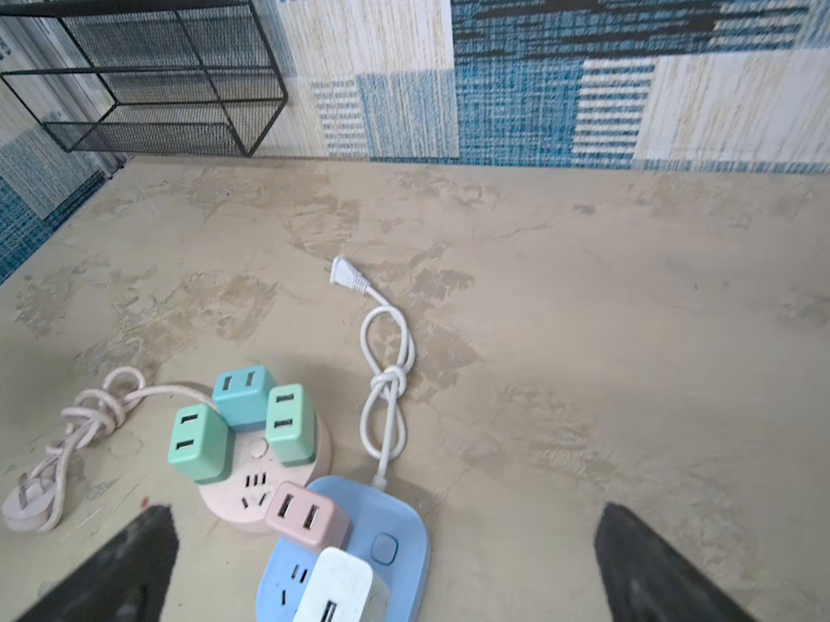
**Question:** Which side of the blue square socket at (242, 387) do I nudge, right or left, so it ends up farther from the middle of the image?
**Answer:** Right

**Question:** If the screen darkens row by row starting at the bottom, which of the blue square socket or the pink USB plug at (306, 515) goes dark first?
**Answer:** The pink USB plug

**Question:** If only the left half of the picture were blacked out, would the blue square socket be mostly blacked out too?
**Answer:** Yes

